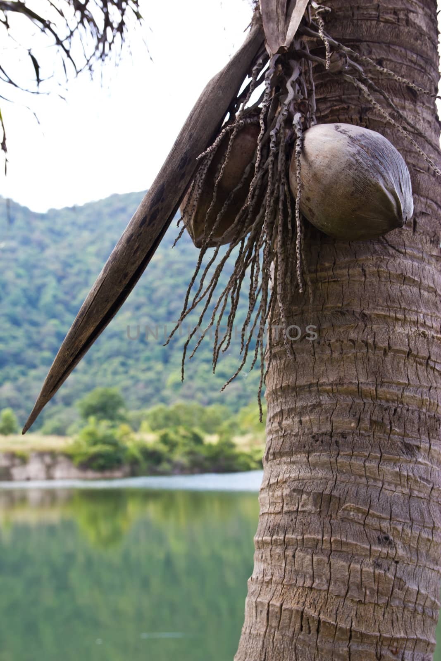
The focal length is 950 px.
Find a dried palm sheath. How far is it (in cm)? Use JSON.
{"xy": [148, 219], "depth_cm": 163.5}
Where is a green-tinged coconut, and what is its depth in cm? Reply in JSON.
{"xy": [222, 191], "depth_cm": 168.7}
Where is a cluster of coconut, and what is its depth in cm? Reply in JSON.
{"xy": [328, 179], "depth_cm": 153.4}
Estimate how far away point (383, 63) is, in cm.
174.1
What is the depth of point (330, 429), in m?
1.564
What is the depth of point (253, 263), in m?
1.662
